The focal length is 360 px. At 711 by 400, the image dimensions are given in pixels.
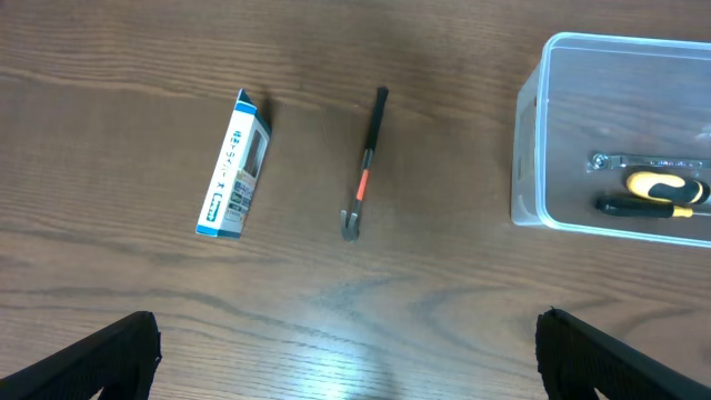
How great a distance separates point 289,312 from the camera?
398mm

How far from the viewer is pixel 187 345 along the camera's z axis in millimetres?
396

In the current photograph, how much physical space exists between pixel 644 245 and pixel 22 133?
2.452ft

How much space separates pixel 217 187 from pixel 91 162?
8.39 inches

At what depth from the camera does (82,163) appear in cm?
43.5

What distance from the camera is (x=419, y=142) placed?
424mm

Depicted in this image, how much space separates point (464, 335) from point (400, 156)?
0.210 metres

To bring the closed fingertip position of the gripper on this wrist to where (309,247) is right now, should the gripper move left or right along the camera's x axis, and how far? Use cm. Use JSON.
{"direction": "left", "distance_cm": 5.4}

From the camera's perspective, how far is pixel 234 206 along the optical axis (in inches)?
14.42

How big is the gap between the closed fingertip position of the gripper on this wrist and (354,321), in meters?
0.314

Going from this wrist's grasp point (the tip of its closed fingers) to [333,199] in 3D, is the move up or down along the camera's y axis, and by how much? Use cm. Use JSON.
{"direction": "up", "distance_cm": 3.5}

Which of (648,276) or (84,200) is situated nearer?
(648,276)

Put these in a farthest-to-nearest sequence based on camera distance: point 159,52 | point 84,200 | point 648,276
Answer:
1. point 159,52
2. point 84,200
3. point 648,276

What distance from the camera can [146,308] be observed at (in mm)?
404

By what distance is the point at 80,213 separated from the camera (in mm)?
424

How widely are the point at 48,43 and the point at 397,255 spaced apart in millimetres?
522

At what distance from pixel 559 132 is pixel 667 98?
135 mm

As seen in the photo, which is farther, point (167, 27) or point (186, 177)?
point (167, 27)

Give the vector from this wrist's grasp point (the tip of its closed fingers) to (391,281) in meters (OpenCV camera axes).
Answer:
(0.038, 0.056, 0.304)

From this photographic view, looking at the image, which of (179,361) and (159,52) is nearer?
(179,361)

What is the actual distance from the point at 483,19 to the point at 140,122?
444 millimetres

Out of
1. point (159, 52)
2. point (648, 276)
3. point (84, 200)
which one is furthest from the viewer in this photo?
point (159, 52)

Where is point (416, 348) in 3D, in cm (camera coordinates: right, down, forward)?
(6.2, 15.9, 38.7)

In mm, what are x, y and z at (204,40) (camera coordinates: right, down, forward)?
(-195, -204, 457)

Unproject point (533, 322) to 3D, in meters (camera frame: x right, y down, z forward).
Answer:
(0.044, 0.030, 0.089)

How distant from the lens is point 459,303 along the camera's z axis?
392mm

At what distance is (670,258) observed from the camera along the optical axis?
0.391 metres
